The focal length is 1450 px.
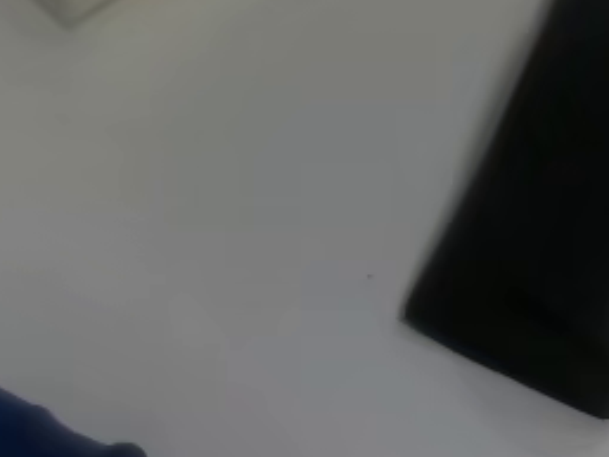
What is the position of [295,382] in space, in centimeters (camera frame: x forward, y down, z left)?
(40.9, 4.3, 0.2)

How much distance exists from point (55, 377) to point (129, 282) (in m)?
0.034

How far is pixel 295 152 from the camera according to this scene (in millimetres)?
452

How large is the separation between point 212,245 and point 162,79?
0.067m

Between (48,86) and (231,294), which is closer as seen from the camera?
(231,294)

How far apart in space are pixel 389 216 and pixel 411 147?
27 millimetres

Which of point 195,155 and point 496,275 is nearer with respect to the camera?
point 496,275

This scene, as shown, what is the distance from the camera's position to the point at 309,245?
17.05 inches

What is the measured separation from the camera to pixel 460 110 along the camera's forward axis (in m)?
0.457

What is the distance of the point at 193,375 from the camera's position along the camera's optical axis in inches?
16.23

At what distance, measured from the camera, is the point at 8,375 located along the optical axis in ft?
1.371

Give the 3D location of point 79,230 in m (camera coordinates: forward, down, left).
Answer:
(0.442, 0.001, 0.066)

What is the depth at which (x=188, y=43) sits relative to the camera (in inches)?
18.90

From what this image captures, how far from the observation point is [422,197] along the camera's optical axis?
439 millimetres

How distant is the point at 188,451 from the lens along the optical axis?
400mm

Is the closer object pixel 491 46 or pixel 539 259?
pixel 539 259

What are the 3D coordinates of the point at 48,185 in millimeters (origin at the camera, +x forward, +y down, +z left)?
(453, -13, 77)

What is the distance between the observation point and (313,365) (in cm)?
41.1

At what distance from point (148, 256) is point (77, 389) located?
0.046 meters

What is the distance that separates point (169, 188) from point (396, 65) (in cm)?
8.4

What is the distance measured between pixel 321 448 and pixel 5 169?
137 millimetres
